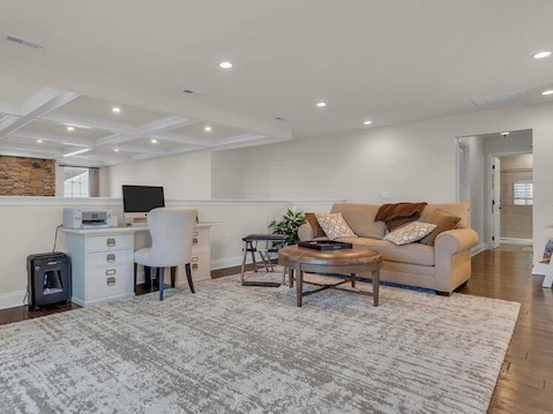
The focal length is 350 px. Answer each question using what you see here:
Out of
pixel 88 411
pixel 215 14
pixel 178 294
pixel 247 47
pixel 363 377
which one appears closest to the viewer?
pixel 88 411

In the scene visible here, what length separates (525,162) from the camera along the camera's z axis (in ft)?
28.2

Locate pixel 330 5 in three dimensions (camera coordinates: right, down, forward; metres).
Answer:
(0.38, -1.42, 2.43)

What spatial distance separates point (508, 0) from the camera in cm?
242

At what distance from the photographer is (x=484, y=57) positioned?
11.1 ft

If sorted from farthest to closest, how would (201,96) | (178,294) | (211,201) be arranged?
1. (211,201)
2. (201,96)
3. (178,294)

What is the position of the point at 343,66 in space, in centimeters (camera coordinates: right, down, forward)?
(69, -146, 359)

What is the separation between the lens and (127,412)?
1701 millimetres

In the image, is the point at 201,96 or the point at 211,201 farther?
the point at 211,201

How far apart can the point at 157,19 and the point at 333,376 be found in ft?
9.07

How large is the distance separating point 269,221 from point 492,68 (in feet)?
13.4

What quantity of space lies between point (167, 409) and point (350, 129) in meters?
5.88

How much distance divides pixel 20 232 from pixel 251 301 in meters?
2.45

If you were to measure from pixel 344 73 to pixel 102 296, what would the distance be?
3.47 m

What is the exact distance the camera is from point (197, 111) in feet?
16.0

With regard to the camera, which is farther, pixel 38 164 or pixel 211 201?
pixel 38 164

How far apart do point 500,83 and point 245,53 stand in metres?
3.03

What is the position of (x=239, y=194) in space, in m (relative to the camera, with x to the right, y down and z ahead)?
(-0.94, -0.33, 8.71)

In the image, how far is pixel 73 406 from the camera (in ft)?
5.71

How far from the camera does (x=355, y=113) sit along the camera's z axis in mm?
5475

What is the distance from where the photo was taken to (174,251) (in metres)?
3.59

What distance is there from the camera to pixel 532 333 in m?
2.83

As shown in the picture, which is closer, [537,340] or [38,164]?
[537,340]
